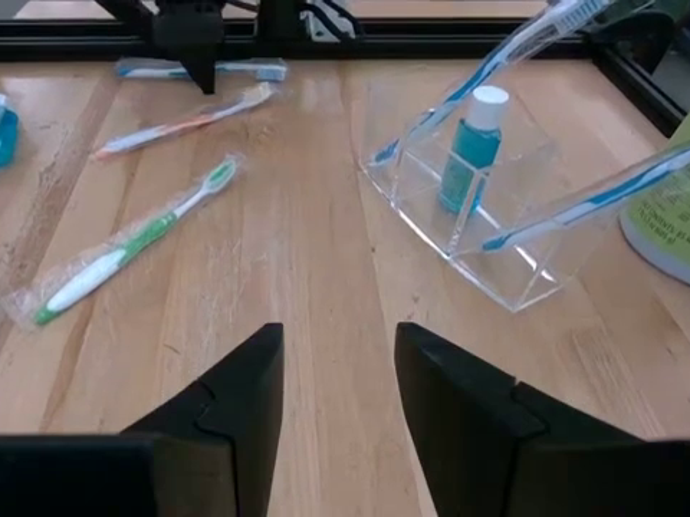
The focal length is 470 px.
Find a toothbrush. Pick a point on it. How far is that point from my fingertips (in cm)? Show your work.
Where the fingertips would meet: pixel (340, 339), depth ≈ 10.9 cm
Toothbrush: pixel (111, 263), depth ≈ 31.7 cm
Forward = object depth - fingertip depth = 31.7 - 10.9 = 20.8 cm
Right of the fingertips ≈ -13.6 cm
Down from the fingertips ≈ -1.6 cm
Total distance = sqrt(forward^2 + right^2 + down^2) = sqrt(20.8^2 + (-13.6)^2 + (-1.6)^2) = 24.9 cm
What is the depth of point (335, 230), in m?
0.348
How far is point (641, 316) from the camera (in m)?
0.297
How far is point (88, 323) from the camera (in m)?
0.291
